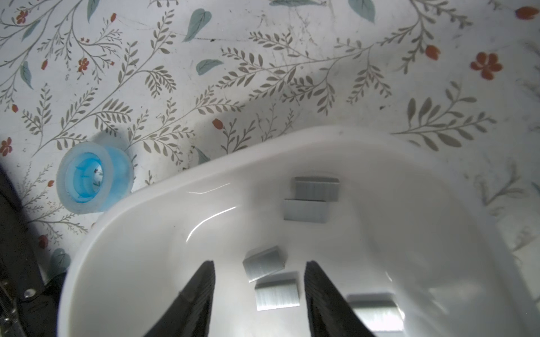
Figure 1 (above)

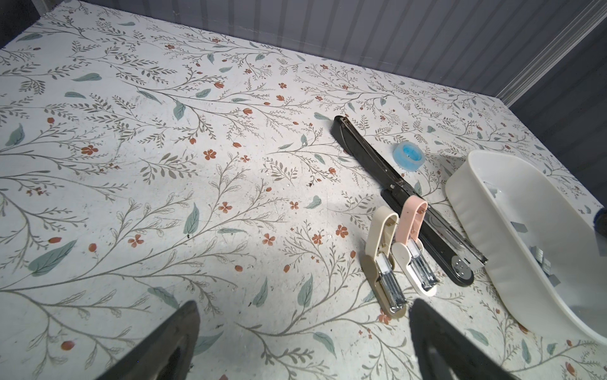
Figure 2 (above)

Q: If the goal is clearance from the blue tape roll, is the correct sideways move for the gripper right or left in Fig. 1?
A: right
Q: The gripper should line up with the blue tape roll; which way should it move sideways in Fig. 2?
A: right
